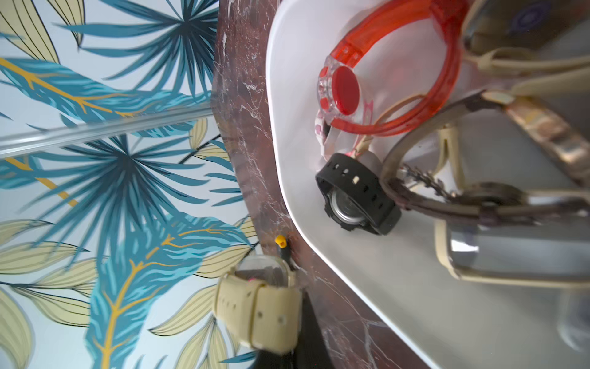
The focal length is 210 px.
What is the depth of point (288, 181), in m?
0.198
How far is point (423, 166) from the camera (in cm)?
13.6
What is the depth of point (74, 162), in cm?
55.7
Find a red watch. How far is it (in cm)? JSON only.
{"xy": [345, 100], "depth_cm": 13.8}
